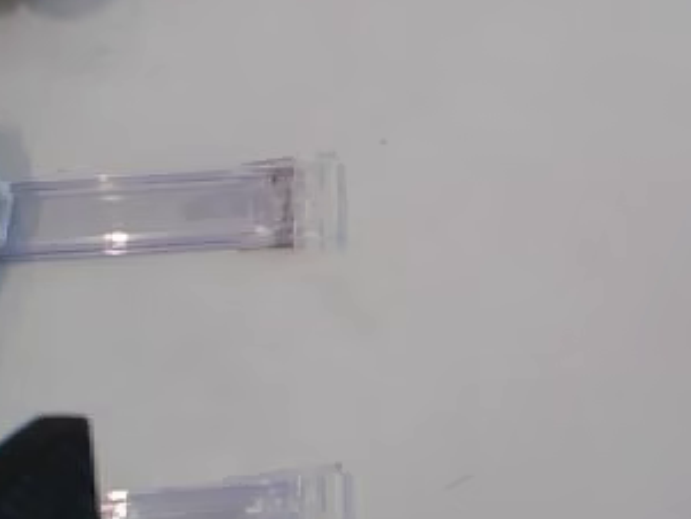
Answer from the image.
Query: Is distance camera to the spot at pixel (584, 177) smaller than 20 cm? (yes/no)
Result: No.
Query: Is distance camera to the spot at pixel (136, 33) smaller than 30 cm? (yes/no)
Result: No.
Query: Is distance camera to the spot at pixel (409, 380) smaller than 18 cm? (yes/no)
Result: No.
Query: Is distance camera to the spot at pixel (588, 442) smaller than 23 cm? (yes/no)
Result: No.
Query: Is distance camera to the spot at pixel (327, 14) smaller than 70 cm? (yes/no)
Result: Yes.
Query: Is distance camera to the spot at pixel (620, 58) smaller than 71 cm? (yes/no)
Result: Yes.
